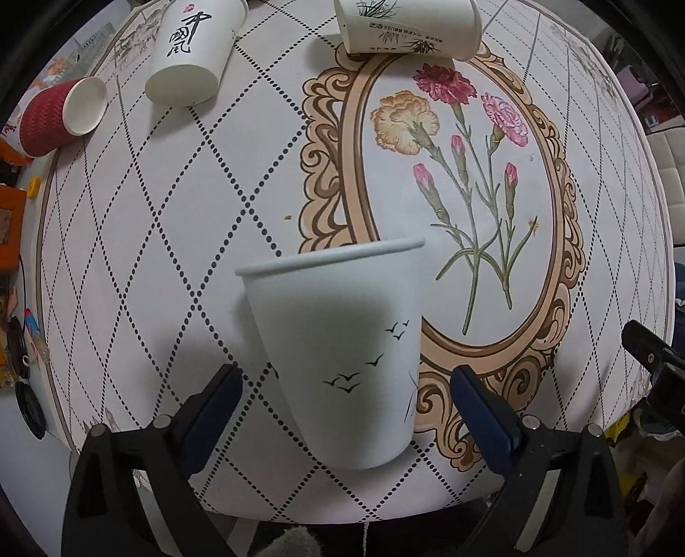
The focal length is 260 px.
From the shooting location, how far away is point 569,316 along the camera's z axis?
0.134 metres

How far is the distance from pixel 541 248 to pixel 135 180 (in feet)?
0.939

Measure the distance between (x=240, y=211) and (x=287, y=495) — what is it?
0.597ft

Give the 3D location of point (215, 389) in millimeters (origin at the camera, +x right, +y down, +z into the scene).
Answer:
(-48, 37, 84)

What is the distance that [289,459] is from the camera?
0.133 meters

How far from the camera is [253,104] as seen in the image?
0.439 ft

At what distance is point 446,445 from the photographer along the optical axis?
13.3 cm

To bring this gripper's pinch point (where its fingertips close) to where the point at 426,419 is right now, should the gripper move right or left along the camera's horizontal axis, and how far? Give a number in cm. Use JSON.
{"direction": "right", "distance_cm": 4.8}

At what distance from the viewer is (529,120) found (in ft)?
0.442

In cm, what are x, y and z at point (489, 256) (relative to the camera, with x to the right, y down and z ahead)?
(8.4, -1.9, 13.4)

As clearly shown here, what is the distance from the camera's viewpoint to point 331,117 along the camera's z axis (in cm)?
13.4

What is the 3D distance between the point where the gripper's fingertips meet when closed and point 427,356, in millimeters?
45

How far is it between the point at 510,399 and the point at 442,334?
0.072m

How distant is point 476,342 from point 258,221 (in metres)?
0.139

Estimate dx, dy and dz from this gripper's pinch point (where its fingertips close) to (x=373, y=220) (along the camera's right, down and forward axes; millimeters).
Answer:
(16, -71, 3)

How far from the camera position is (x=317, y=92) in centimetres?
13.4

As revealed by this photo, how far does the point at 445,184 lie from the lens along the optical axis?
134mm

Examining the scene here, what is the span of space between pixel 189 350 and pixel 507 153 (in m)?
0.240

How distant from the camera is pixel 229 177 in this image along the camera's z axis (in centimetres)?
13.4

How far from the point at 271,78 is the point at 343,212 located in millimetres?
118

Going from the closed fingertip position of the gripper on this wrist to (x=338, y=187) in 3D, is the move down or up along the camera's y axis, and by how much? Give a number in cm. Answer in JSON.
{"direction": "up", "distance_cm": 9.0}

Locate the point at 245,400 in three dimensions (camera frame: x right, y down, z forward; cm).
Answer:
(-5.6, 6.3, 13.3)
